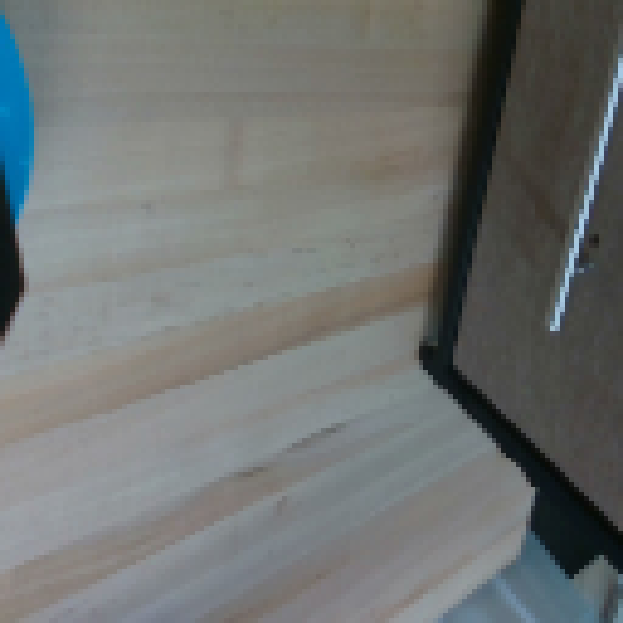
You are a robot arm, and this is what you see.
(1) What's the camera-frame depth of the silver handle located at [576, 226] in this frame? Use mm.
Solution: 469 millimetres
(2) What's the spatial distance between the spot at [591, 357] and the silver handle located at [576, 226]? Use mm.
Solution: 80 millimetres
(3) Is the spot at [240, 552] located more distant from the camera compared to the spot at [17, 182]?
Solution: yes
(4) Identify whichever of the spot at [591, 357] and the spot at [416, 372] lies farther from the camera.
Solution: the spot at [416, 372]
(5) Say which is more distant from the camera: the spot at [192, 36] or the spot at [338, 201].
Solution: the spot at [338, 201]
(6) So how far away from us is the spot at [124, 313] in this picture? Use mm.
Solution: 407 millimetres
